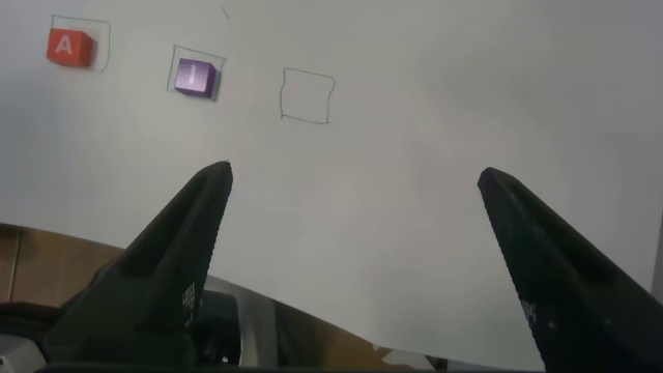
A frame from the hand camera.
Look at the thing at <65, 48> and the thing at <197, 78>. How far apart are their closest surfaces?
9 centimeters
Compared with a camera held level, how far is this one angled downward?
87°
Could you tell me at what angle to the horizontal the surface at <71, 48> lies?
3°
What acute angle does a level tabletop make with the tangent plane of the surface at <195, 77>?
4°
